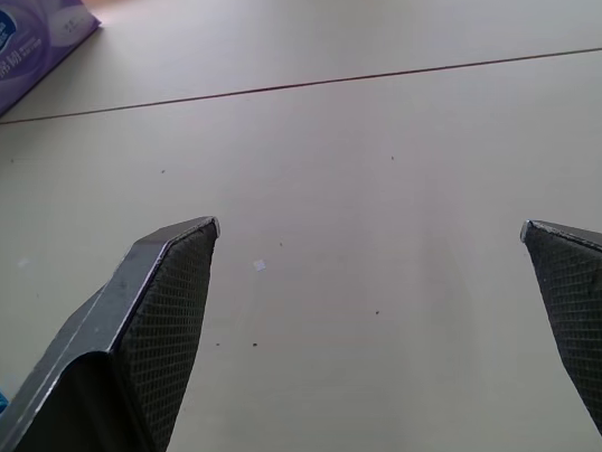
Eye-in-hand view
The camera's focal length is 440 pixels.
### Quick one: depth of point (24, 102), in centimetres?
28.8 cm

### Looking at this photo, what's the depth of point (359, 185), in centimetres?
19.8 cm

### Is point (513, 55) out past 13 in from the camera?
No

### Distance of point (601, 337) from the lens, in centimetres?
7.5 cm

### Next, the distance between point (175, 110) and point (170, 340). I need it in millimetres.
203 mm

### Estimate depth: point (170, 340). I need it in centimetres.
7.4 cm

